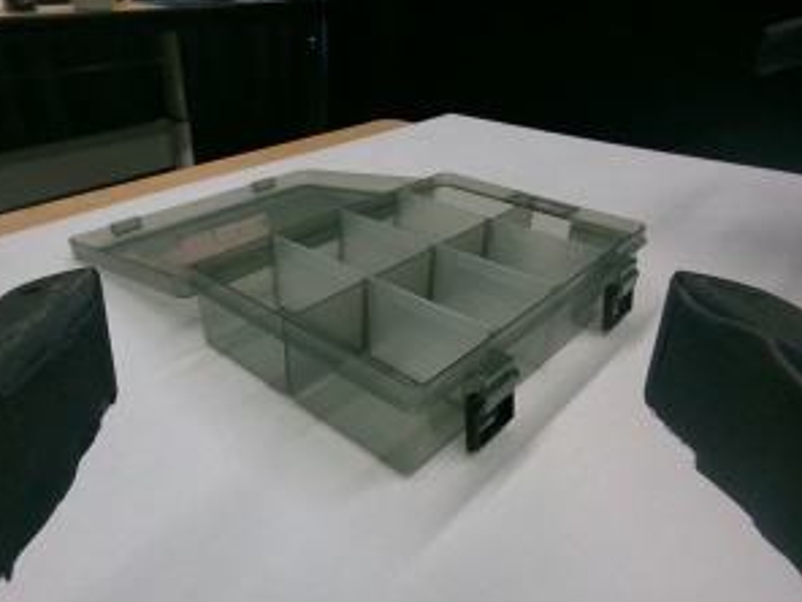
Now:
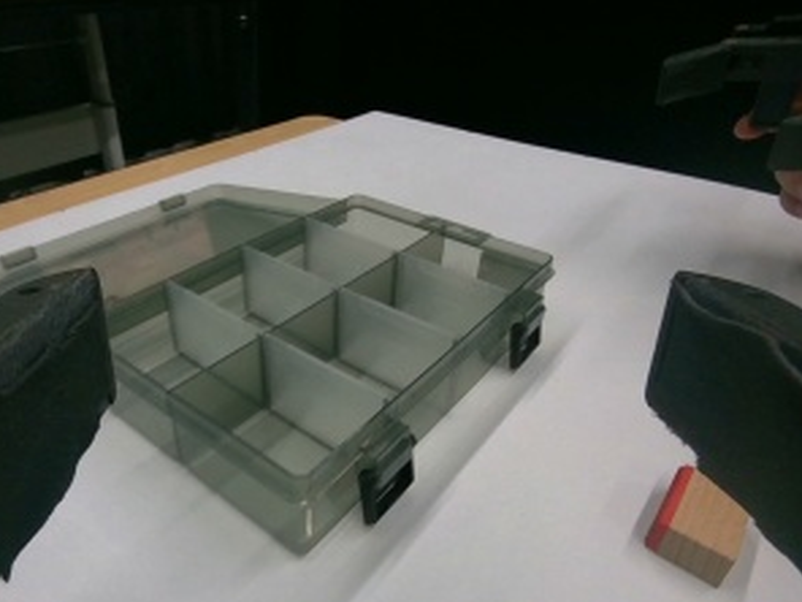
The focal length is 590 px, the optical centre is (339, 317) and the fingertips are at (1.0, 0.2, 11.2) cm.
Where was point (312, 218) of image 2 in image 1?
[404, 190]
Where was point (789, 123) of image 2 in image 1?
out of view
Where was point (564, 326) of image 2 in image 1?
[654, 297]
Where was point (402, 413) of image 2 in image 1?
[506, 347]
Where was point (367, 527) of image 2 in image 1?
[469, 455]
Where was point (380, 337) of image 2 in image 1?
[477, 289]
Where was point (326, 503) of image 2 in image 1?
[431, 429]
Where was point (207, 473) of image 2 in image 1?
[316, 402]
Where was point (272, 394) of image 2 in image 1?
[372, 337]
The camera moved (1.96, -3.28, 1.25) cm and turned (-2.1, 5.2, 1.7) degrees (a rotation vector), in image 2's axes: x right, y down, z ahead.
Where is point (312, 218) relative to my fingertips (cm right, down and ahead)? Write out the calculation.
Same point in image 1: (404, 190)
Lens distortion: small
With the camera's turn undone = (404, 190) rotated by (2.1, -5.2, -1.7) degrees = (346, 167)
Disparity in y = 167 - 218 = -51 px
Pixels from centre = 167 - 317 = -150 px
Depth = (focal length · move down - pixels from centre · move ahead) / disparity = (590 · (-3.28) - (-150) · 1.25) / (-51) = (-1935.2 - (-187.5)) / (-51) = -1747.7 / (-51) = 34.3 cm
Right of the camera = (x - centre x) · depth / focal length = (312 - 339) · 34.3 / 590 = -1.6 cm
Down from the camera = (y - centre y) · depth / focal length = (218 - 317) · 34.3 / 590 = -5.8 cm
Offset = (right, down, depth) - fingertips = (-1.6, -5.8, 34.3) - (1.0, 0.2, 11.2) = (-2.6, -6.0, 23.1) cm
Between the fingers? no
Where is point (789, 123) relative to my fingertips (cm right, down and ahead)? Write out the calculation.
Same point in image 1: out of view, so can't triangulate
Depth ≈ 25.2 cm
Right of the camera ≈ 19.5 cm
Down from the camera ≈ -8.4 cm
Offset = (right, down, depth) - fingertips = (19.5, -8.4, 25.2) - (1.0, 0.2, 11.2) = (18.5, -8.6, 14.0) cm
Between the fingers? no
